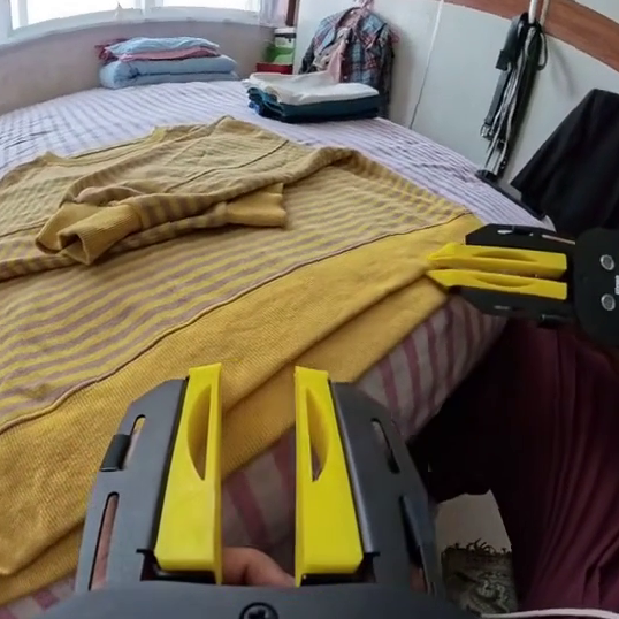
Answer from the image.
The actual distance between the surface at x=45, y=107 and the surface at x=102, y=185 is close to 123.3 cm.
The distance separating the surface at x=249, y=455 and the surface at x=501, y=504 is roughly 47.6 cm.
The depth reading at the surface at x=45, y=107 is 94.6 cm.
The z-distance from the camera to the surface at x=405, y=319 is 27.3 cm.
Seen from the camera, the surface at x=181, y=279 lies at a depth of 26.5 cm.
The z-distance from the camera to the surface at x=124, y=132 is 61.9 cm.
